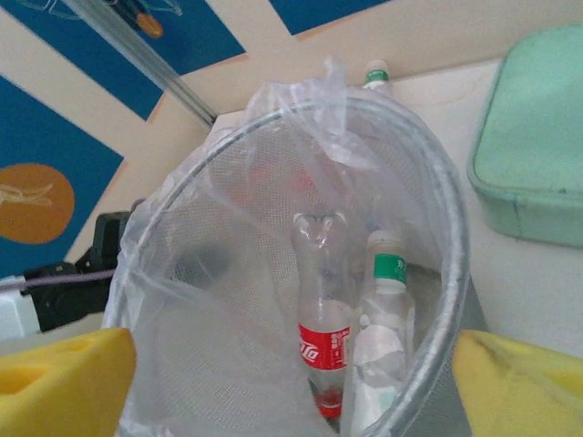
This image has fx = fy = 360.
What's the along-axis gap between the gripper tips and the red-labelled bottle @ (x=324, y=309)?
21.4 cm.
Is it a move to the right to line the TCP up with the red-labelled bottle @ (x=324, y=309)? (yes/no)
Yes.
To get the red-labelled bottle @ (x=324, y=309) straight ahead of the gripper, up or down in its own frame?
Down.
